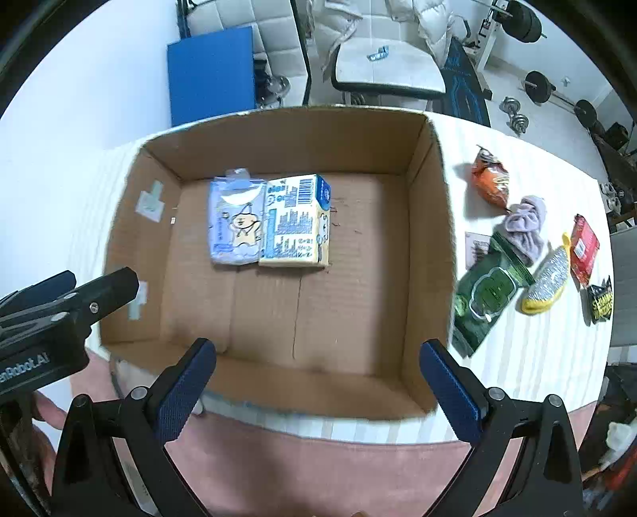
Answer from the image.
> depth of the cartoon dog at (236, 220)
A rough figure will do.
Roughly 27 cm.
> is the yellow tissue pack at (296, 222) behind the open cardboard box at (429, 222) depth-wise
True or false?
True
> How far away from the viewer does the orange snack bag at (491, 181) sit? A rough figure will do.
The depth is 24 cm.
> Measure the straight-line distance from the green pouch at (487, 294) to the orange snack bag at (491, 181). A rough figure will do.
Looks like 14 cm.
> I'd like the distance from the camera to point (347, 148). A rough figure will do.
I'd estimate 25 cm.
> I'd like the distance from the camera to the green pouch at (487, 294). A rough figure will do.
Estimated at 24 cm.
> Depth to the grey-purple cloth at (526, 227), please. A rough figure will do.
Roughly 23 cm.
> If I'm looking through this camera, how far away is point (326, 363)? A rough figure will do.
Approximately 27 cm.
